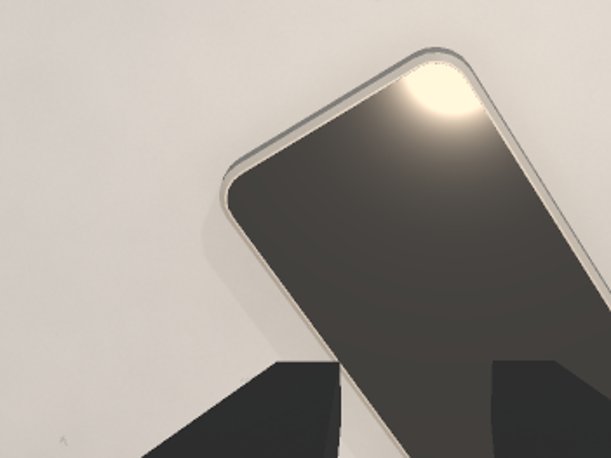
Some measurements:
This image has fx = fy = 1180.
From where this photo was taken, how far away is the phone at x=437, y=274, in centimeters? Format: JSON
Answer:
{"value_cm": 28.7}
Distance of point x=94, y=324 from camera < 44 cm? Format: JSON
Answer:
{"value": true}
How far does the camera sit from point x=14, y=396, in centimeters? Format: JSON
Answer:
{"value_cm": 31.8}
How far does point x=484, y=227 lie from the point of view of this shot, in centimeters? Format: JSON
Answer:
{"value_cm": 28.1}
